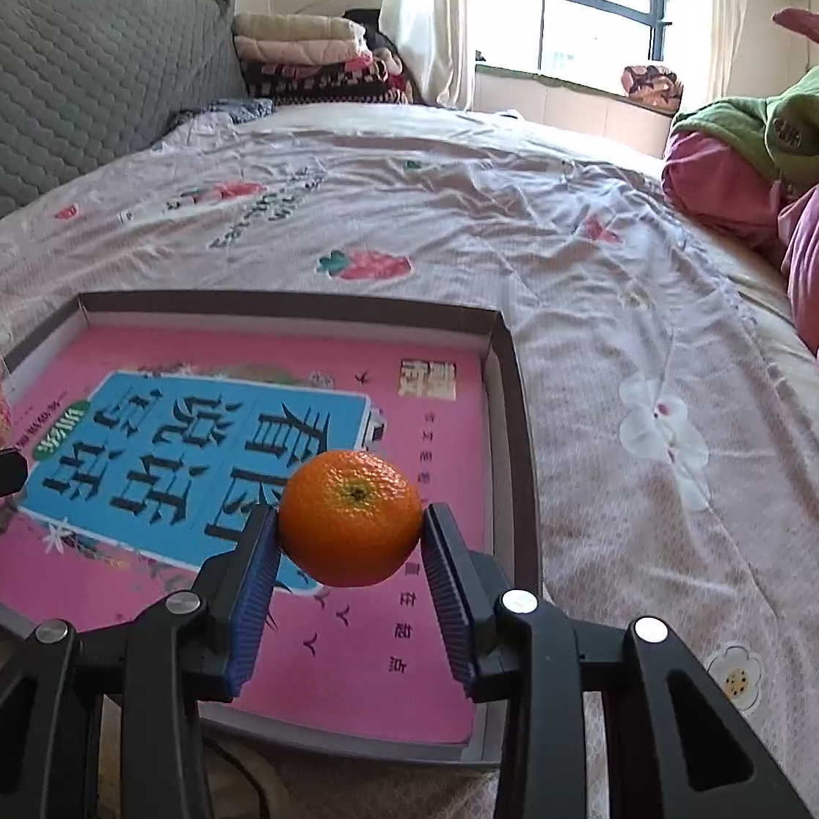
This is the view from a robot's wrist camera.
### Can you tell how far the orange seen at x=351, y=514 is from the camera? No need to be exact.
11 centimetres, roughly.

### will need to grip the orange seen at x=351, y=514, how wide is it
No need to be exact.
My estimate is 4 centimetres.

